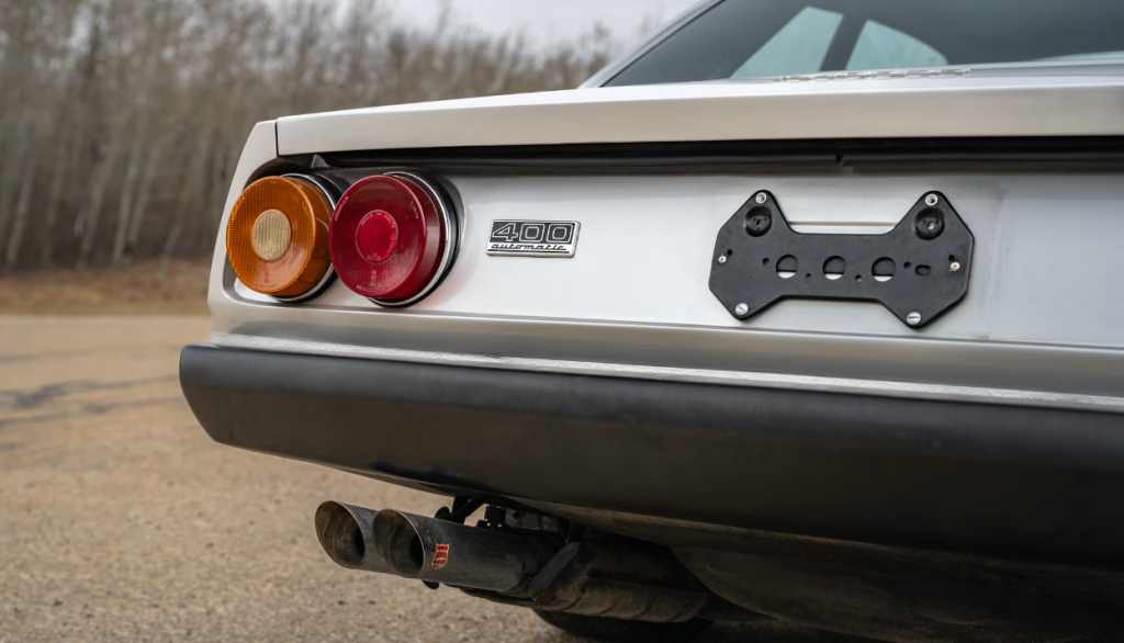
What would you say the width of the chrome exhaust pipe at (458, 552) is? [metres]
Answer:
Around 0.05 meters, I'd say.
Determine the physical width of the round red lens at (389, 238). [metres]
Answer:
Looks like 0.12 meters.
Confirm or deny: the round amber lens at (280, 236) is wider than 0.06 meters. True or false?
Answer:
true
What is the distance between the camera and the round red lens at (389, 238)? [metres]
Answer:
It's about 1.29 meters away.
